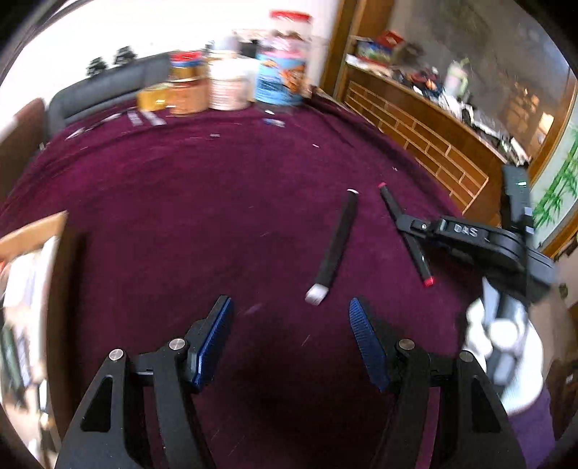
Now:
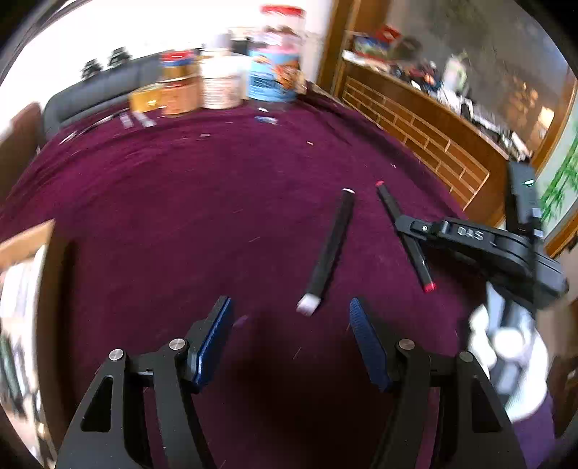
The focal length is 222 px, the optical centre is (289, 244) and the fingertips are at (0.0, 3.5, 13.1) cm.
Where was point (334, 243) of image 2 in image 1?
[339, 240]
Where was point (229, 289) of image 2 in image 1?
[236, 283]
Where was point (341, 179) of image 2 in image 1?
[345, 180]
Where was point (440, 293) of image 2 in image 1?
[439, 287]
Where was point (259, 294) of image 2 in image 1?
[266, 287]
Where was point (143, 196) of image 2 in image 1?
[154, 191]
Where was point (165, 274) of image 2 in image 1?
[174, 268]
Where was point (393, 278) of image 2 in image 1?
[394, 273]
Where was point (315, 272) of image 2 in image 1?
[321, 266]
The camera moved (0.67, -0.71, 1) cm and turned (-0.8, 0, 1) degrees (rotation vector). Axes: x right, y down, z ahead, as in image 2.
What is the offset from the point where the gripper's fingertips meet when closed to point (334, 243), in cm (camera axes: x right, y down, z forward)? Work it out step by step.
Match in image 1: (339, 240)
Lens distortion: small
With the camera's turn undone = (339, 240) rotated by (0.8, 0, -1) degrees = (339, 236)
Shift in y = 236 - 243 = -7 px, too small to triangulate
Estimated depth ≈ 19.8 cm
Right of the camera = (x - centre x) × depth / focal length = (334 - 289) × 19.8 / 222 = 4.0 cm
Down from the camera = (y - centre y) × depth / focal length = (243 - 244) × 19.8 / 222 = -0.1 cm
From the fingertips = (right, down, depth) - fingertips = (4.0, -0.1, 19.8) - (0.0, 3.5, 13.1) = (4.0, -3.6, 6.7) cm
Between the fingers? no
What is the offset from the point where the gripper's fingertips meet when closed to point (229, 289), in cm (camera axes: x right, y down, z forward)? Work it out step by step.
Match in image 1: (236, 283)
Lens distortion: too large to triangulate
Estimated depth ≈ 16.5 cm
Right of the camera ≈ -4.7 cm
Down from the camera ≈ 3.5 cm
From the fingertips = (right, down, depth) - fingertips = (-4.7, 3.5, 16.5) - (0.0, 3.5, 13.1) = (-4.7, 0.0, 3.4) cm
Between the fingers? no
